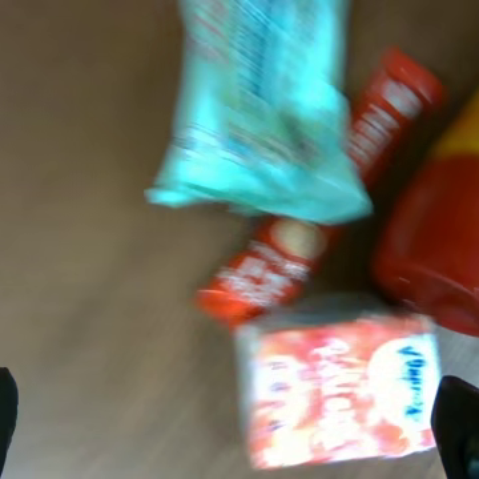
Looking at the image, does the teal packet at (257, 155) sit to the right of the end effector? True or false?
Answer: True
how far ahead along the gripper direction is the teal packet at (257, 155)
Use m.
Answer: 0.082 metres.
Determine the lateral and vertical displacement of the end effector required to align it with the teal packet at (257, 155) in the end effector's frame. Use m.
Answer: 0.011 metres right; 0.034 metres up.
